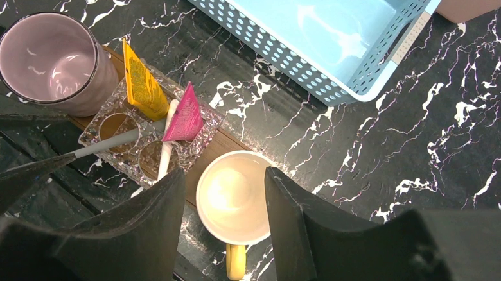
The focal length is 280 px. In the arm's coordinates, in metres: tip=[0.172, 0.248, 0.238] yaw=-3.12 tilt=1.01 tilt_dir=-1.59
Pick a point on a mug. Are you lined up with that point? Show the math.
Mug: at (236, 197)
Spot straight below the gripper: (218, 173)
Error right in the picture ≈ 0.016 m
Error up in the picture ≈ -0.021 m
Picture right, in the arm's axes = (cos(yaw), sin(yaw)) = (cos(-3.12), sin(-3.12)) = (-1.000, -0.022)
Picture up, in the arm's axes = (-sin(yaw), cos(yaw)) = (0.022, -1.000)
Move = error right * picture right + error up * picture up = 0.016 * (-1.000, -0.022) + (-0.021) * (0.022, -1.000) = (-0.016, 0.021) m
Goal = tip + move = (0.172, 0.248) + (-0.016, 0.021) = (0.156, 0.269) m
Distance to move = sqrt((-0.016)^2 + 0.021^2) = 0.026 m
Lined up (within 0.02 m)? 0.026 >= 0.02, so no
